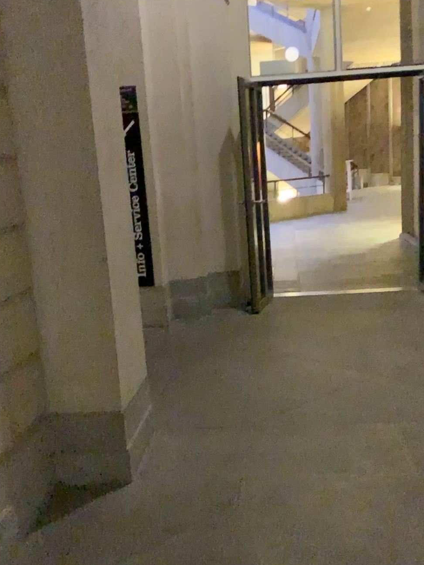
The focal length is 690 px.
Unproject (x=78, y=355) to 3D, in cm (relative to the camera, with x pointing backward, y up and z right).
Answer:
(-317, -33, -60)

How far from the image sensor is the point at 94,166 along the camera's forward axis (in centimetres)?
308

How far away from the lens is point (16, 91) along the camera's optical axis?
117 inches

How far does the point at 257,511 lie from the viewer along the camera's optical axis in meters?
2.83

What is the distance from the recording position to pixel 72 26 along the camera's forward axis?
2899mm

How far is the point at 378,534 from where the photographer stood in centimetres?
257

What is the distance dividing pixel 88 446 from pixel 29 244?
0.97m

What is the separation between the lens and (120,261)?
3259mm

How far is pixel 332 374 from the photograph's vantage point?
4.50 metres

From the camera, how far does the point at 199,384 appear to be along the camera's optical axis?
4.52 metres

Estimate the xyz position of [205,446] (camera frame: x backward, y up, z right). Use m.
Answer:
(-3.56, -0.85, -0.03)

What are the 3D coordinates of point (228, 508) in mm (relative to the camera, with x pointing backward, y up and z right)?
(-2882, -947, 69)

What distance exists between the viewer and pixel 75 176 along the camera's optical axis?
303 centimetres
